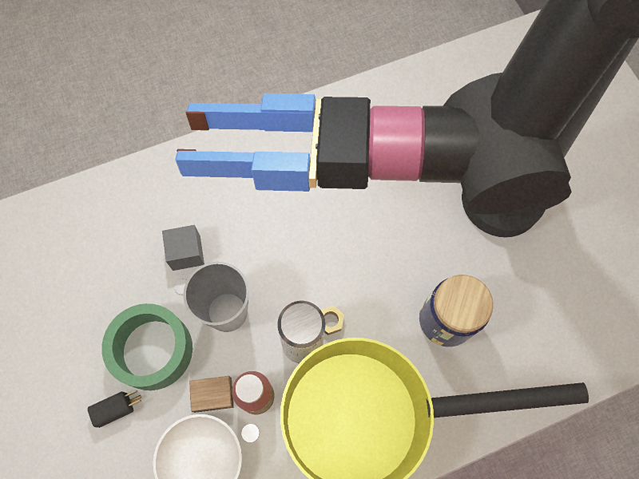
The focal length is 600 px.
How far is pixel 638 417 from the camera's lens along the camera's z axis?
1.458 meters

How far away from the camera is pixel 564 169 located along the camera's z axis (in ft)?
1.576

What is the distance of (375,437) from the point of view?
74.7 cm

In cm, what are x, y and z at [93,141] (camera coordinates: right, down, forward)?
(-62.6, -27.1, 167.7)

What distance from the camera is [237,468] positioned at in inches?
27.99

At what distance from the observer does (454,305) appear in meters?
0.704

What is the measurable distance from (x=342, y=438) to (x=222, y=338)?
0.652 ft

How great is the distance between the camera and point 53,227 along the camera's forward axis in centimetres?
83.5

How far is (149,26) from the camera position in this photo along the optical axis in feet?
5.925

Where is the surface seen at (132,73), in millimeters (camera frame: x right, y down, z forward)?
(-540, -480, 1751)

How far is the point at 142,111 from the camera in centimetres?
171.1

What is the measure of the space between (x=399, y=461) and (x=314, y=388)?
0.136 meters

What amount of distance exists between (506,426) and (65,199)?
2.185 ft

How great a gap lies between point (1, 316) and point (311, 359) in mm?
417

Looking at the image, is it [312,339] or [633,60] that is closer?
[312,339]

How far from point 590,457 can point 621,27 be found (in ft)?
4.199

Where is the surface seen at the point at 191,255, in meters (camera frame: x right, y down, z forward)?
(-0.165, 0.021, 0.780)

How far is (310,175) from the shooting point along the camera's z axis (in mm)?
506

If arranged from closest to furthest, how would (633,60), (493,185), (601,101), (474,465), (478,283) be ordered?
(493,185) < (478,283) < (601,101) < (474,465) < (633,60)

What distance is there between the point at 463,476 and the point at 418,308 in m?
0.784

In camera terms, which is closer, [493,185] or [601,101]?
[493,185]

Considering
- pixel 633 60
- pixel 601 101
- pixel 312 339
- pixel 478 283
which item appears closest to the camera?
pixel 312 339
